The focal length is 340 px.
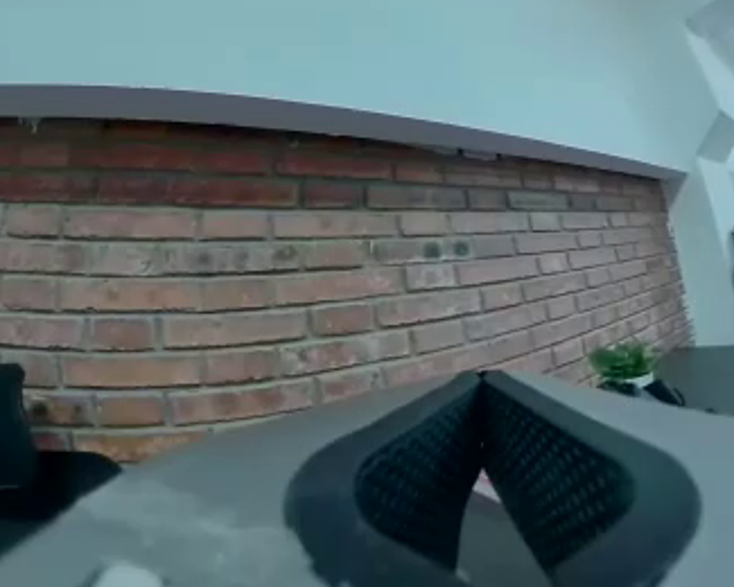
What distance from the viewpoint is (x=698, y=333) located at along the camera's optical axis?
0.94m

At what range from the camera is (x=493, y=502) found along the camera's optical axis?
517mm

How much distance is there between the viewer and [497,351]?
28.29 inches

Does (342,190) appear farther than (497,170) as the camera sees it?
No

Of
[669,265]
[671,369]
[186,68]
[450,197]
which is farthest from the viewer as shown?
[669,265]

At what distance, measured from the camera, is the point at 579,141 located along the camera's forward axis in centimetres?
67.3

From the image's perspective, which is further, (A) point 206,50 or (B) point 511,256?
(B) point 511,256

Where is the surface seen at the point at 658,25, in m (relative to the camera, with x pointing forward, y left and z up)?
(0.784, -1.199, 1.099)

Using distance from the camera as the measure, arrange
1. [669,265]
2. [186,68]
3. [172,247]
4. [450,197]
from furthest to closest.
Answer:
1. [669,265]
2. [450,197]
3. [172,247]
4. [186,68]

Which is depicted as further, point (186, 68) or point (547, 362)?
point (547, 362)

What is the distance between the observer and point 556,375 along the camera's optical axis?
0.76m

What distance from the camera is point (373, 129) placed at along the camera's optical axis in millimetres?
586

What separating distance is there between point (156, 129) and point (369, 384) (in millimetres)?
588

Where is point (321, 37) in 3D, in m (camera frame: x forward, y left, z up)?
(0.497, 0.105, 0.433)

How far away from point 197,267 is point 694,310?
1554mm

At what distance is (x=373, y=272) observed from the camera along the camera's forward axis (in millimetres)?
655

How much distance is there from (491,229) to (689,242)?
3.107ft

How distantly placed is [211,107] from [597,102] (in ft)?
3.20

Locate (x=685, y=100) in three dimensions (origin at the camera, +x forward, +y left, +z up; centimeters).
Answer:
(78.0, -120.2, 68.9)

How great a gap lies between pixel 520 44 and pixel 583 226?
553mm

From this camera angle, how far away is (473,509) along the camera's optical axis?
51.9 centimetres

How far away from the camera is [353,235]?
647 mm

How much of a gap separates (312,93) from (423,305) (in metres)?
0.44
